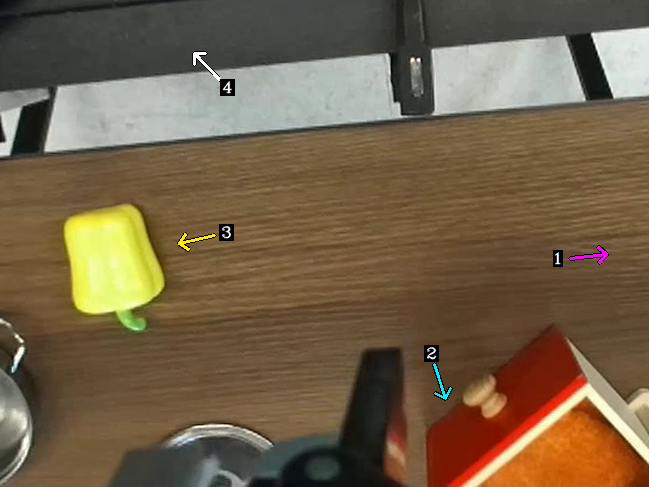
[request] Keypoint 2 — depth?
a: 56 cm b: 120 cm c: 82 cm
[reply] a
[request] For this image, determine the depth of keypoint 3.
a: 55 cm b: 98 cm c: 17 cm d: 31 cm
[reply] a
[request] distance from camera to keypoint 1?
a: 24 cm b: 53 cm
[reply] b
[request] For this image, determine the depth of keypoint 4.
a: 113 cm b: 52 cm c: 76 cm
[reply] b
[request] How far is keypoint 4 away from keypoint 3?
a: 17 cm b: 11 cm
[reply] b
